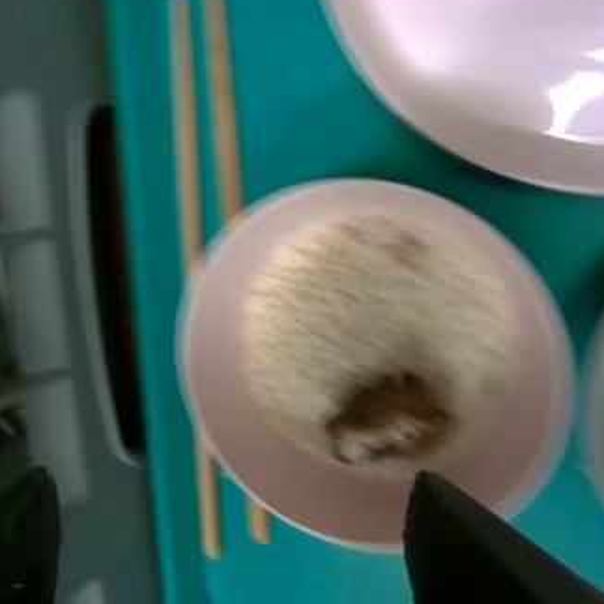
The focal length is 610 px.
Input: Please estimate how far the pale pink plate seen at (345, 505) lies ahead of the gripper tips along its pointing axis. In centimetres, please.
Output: 8.9 cm
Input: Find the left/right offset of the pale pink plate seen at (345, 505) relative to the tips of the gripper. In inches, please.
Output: right by 1.6 in
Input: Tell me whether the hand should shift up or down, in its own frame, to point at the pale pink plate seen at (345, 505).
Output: down
